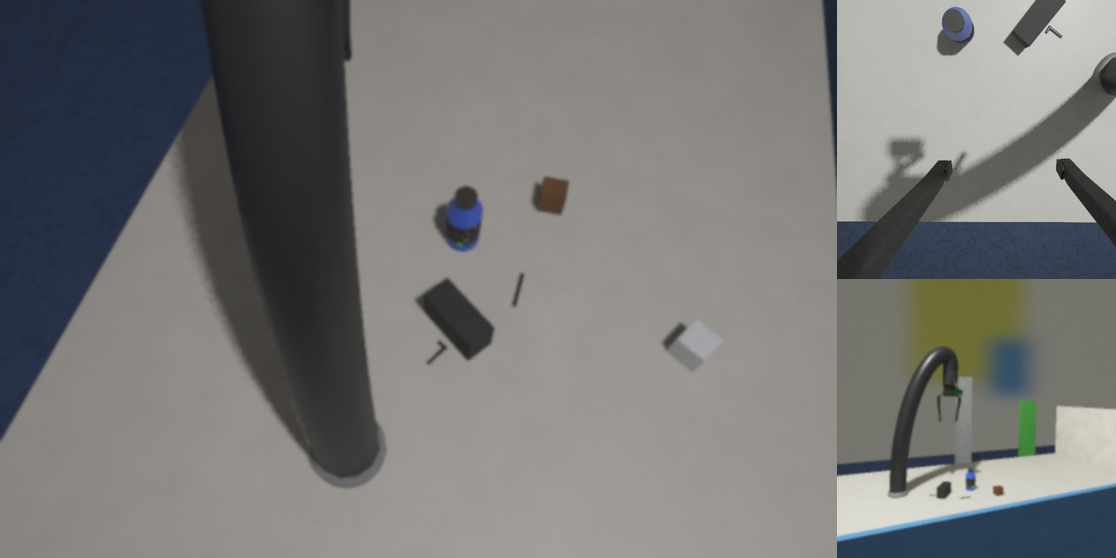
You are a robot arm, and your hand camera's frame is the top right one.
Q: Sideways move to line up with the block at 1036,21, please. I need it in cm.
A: Around 6.2 cm to the right.
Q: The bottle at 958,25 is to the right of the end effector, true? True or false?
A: False
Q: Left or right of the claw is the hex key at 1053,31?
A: Pretty sure it's right.
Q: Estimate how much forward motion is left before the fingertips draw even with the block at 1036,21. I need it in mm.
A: Roughly 272 mm ahead of the tips.
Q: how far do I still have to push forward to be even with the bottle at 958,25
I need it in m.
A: Roughly 0.216 m.
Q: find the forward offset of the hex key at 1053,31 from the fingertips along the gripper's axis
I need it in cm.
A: 31.8 cm along the approach axis.
